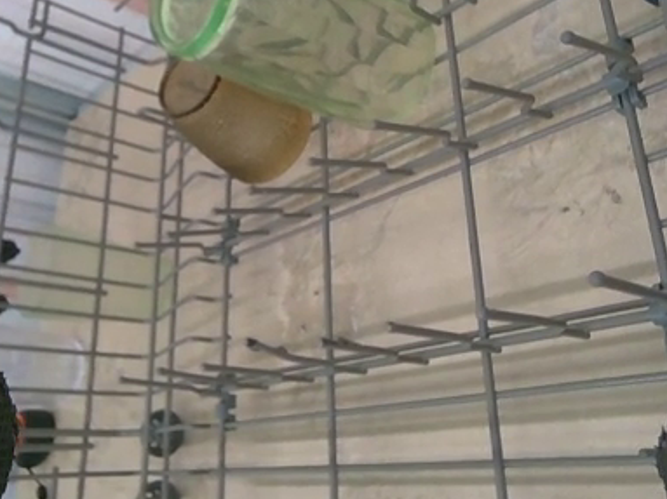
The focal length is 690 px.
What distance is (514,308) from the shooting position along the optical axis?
1.174 ft

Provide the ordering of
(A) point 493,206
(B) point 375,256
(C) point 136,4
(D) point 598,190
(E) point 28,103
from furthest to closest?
(E) point 28,103 > (C) point 136,4 > (B) point 375,256 > (A) point 493,206 > (D) point 598,190

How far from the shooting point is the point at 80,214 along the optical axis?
838mm

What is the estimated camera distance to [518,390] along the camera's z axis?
1.061 ft

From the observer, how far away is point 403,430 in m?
0.398

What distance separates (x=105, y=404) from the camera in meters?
0.682

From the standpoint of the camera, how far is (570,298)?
13.20 inches

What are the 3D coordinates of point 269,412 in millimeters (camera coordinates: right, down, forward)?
(-45, 113, 489)

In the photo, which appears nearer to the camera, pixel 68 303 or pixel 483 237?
pixel 483 237

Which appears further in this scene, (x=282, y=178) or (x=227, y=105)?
(x=282, y=178)

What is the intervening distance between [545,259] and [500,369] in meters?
0.060

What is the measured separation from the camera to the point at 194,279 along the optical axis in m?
0.600

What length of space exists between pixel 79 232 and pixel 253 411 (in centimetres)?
43.5

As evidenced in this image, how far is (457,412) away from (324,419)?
0.106 metres

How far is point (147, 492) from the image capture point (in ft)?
1.726

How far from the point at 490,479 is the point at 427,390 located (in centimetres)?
5.8

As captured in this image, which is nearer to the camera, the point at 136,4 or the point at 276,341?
the point at 276,341

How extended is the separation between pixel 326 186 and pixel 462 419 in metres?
0.167

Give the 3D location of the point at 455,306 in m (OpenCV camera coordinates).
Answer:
(0.068, 0.031, 0.386)

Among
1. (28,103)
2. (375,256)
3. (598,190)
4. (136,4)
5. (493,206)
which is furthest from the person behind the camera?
(28,103)

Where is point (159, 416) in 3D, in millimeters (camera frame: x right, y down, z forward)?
(-144, 137, 583)

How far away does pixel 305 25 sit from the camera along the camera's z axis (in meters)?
0.313

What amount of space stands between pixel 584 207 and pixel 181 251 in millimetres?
387
